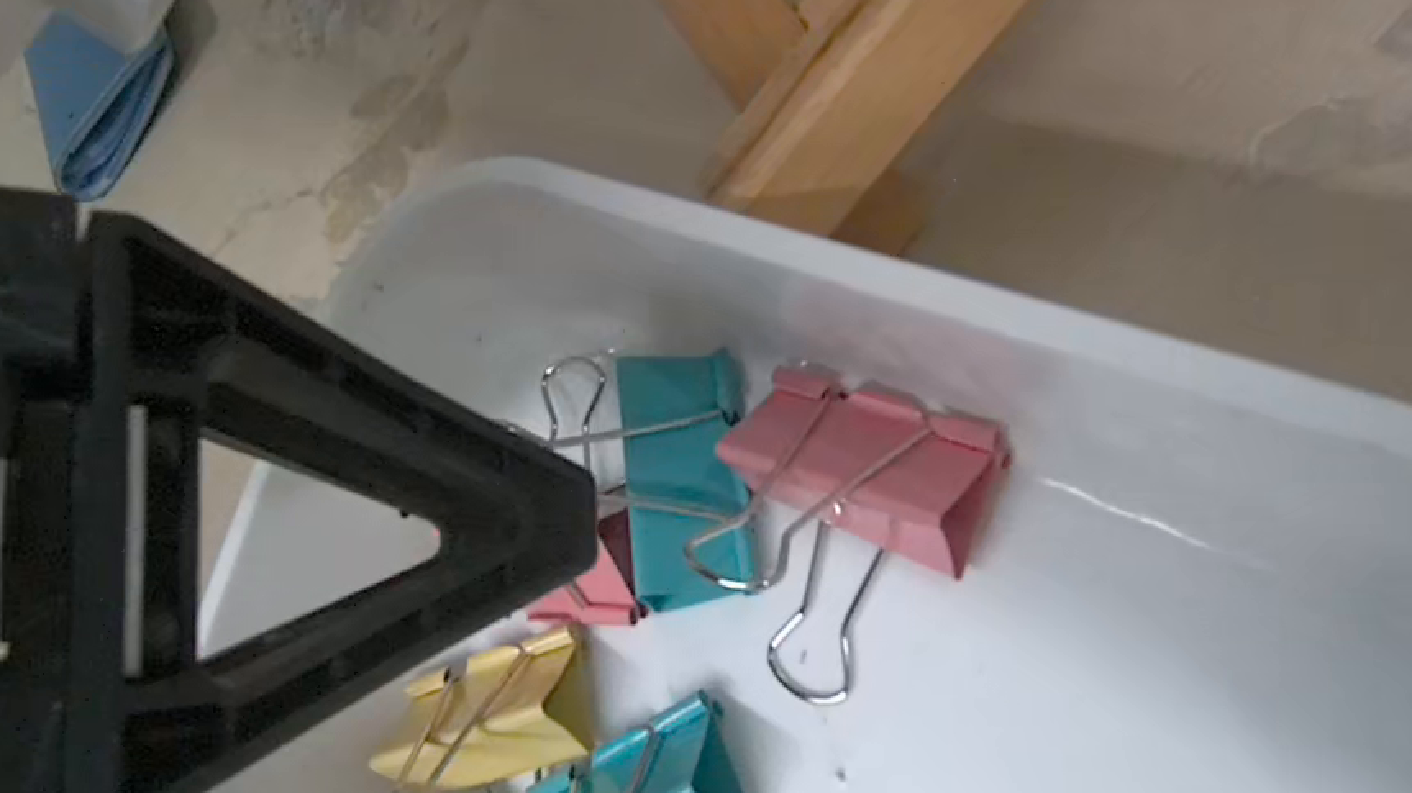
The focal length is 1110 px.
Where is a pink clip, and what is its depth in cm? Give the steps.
Pixel: (827, 428)
Endpoints: (755, 409), (991, 507)
Apparent span = √((991 - 755)² + (507 - 409)²) = 256 px
Real span ≈ 5.1 cm
Distance from the camera = focal length × real span / apparent span = 1110 × 5.1 / 256 = 22.1 cm
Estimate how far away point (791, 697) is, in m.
0.231
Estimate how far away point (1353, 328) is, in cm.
19.1
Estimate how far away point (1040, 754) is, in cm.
20.2
